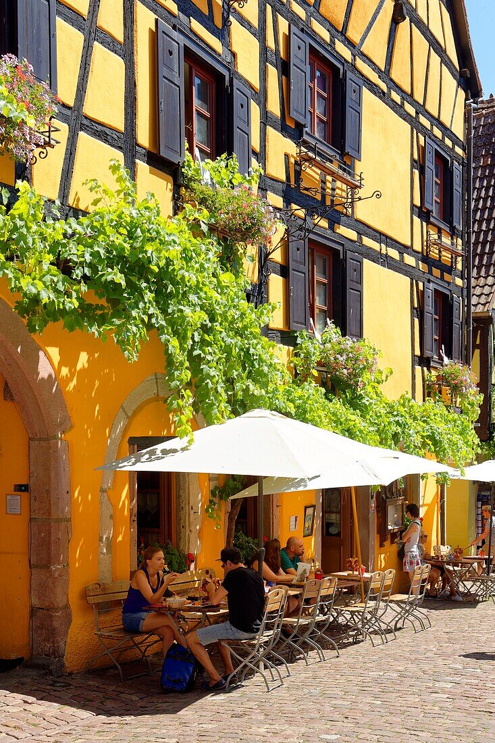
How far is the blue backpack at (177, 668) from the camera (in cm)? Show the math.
Opposite edges: (178, 643), (178, 693)
True span ≈ 37.4 cm
Apparent span = 693 - 643 = 50 px
Focal length ≈ 940 px
Distance from the camera = focal length × true span / apparent span = 940 × 37.4 / 50 = 703.1 cm
